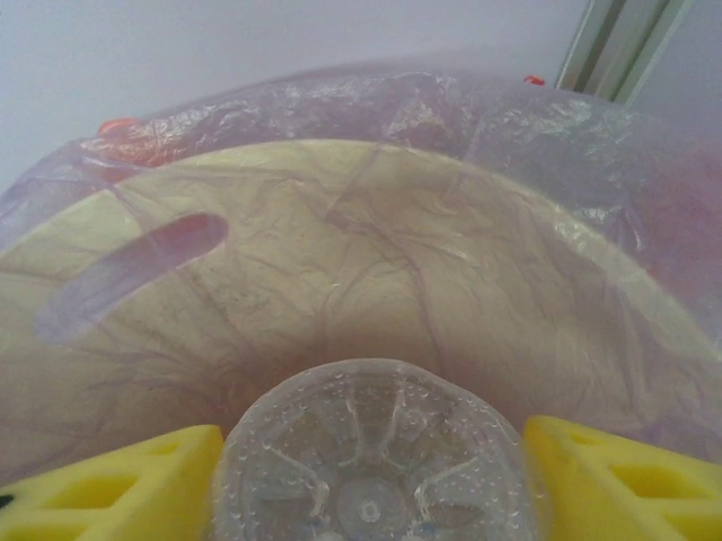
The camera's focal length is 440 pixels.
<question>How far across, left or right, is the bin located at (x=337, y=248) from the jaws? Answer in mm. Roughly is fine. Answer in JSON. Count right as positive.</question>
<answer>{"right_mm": -15}</answer>
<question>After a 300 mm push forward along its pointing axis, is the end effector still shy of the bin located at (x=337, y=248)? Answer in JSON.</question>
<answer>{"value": false}</answer>
